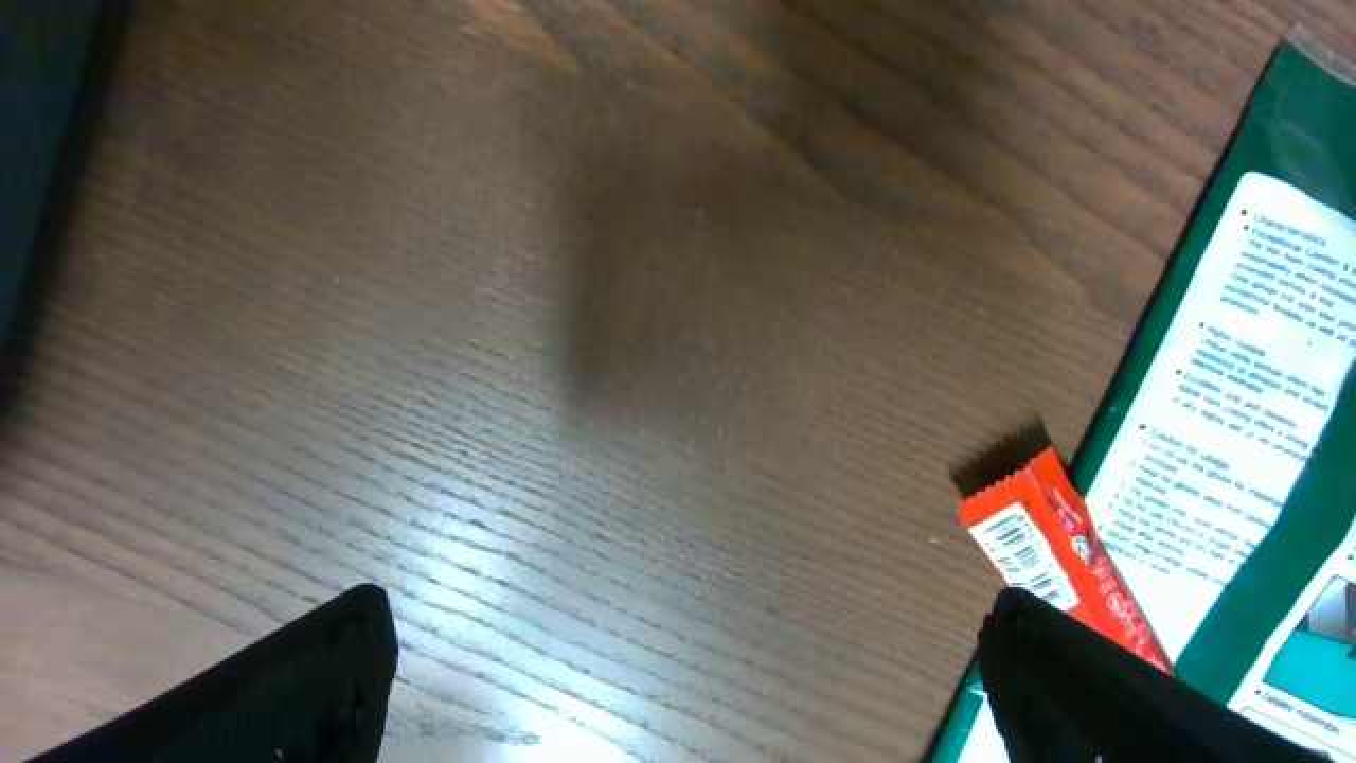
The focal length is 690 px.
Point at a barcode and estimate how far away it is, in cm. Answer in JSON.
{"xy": [1009, 539], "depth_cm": 19.2}
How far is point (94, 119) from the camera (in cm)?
18.1
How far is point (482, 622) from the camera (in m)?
0.201
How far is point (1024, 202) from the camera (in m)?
0.198
